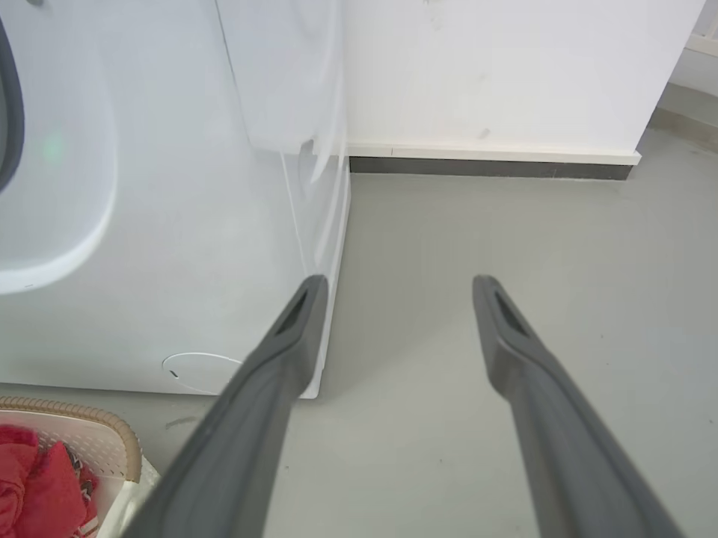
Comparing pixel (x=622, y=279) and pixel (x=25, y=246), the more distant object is pixel (x=622, y=279).
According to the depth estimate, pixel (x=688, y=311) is 58 centimetres from the camera.
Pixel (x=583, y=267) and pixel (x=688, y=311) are 18 centimetres apart.
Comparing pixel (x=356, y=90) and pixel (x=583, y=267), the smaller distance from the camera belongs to pixel (x=583, y=267).
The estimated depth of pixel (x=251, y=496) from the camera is 7 centimetres.
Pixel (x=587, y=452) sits 6 centimetres from the camera.
